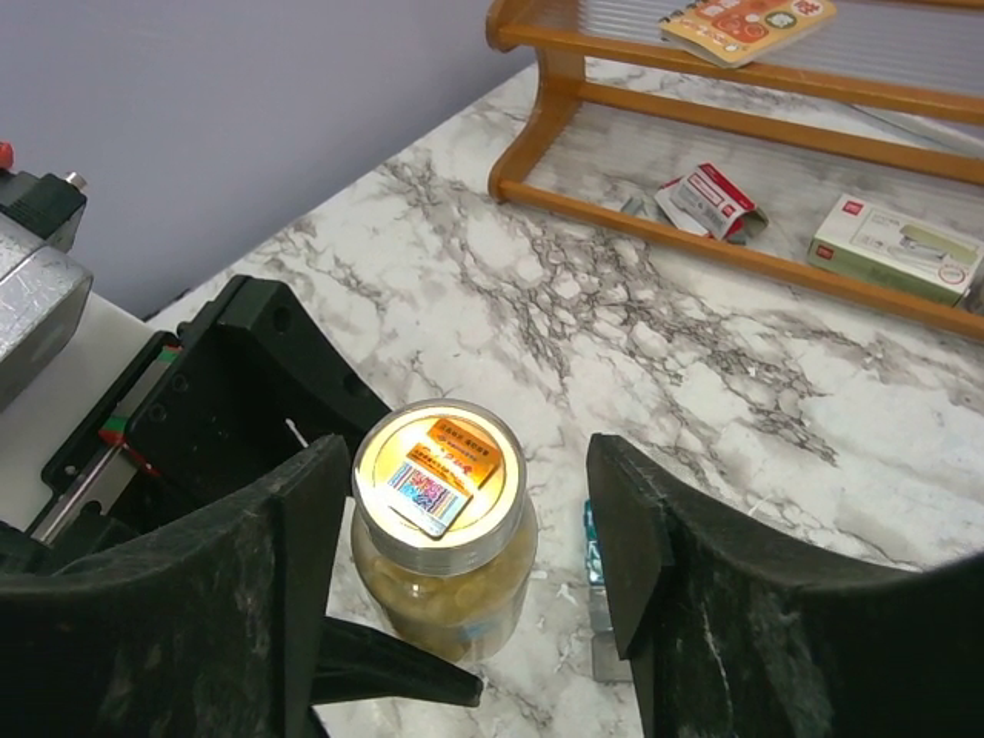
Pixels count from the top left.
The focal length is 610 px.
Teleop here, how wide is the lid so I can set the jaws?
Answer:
0.038 m
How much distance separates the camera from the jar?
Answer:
0.151 m
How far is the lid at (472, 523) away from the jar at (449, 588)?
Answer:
0.031 m
